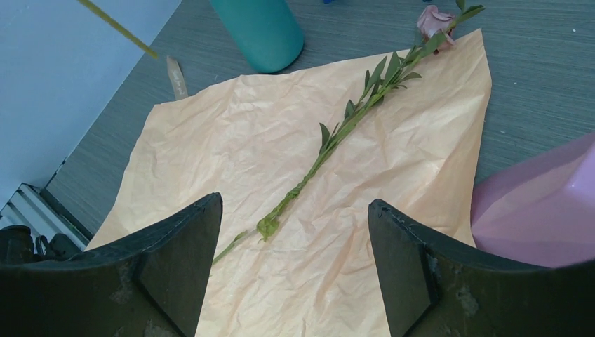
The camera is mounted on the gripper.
### In a mirror-image copy of this picture, where would the vase at column 259, row 21 be relative to the green leafy stem at column 399, row 74: right or left?
right

### From the camera's viewpoint, would 'go right of the vase at column 259, row 21' be a good hint for finding the green leafy stem at column 399, row 74?
yes

